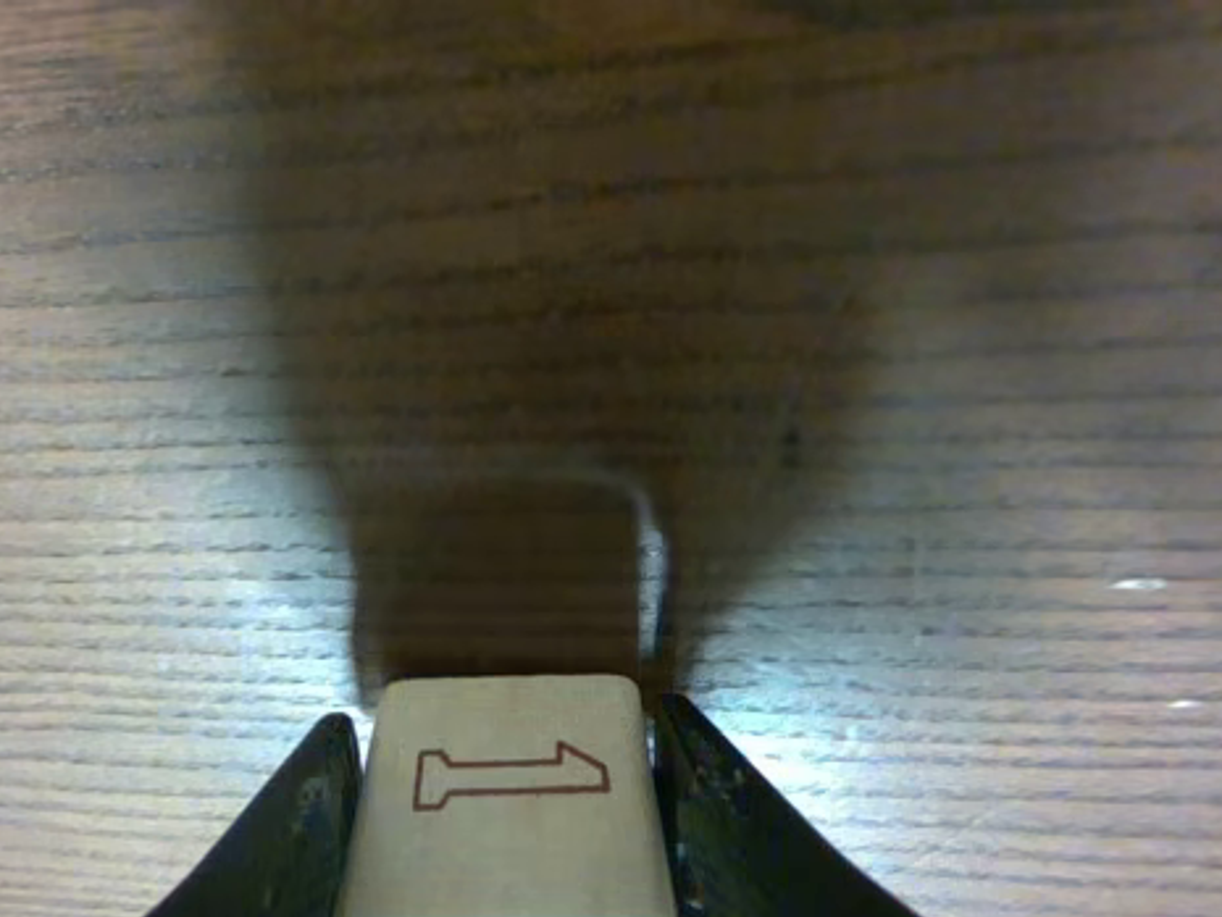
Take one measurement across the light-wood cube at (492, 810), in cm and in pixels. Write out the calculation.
True size ≈ 2.8 cm
Endpoints: (358, 810), (658, 810)
Apparent size = 658 − 358 = 300 px
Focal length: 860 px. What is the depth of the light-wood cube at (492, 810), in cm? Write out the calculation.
Distance = focal length × true size / apparent size = 860 × 2.8 / 300 = 8.0 cm
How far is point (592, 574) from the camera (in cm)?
9.1
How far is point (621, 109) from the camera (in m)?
0.070
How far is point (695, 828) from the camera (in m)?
0.076
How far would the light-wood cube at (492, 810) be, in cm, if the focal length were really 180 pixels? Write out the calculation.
Distance = focal length × true size / apparent size = 180 × 2.8 / 300 = 1.7 cm
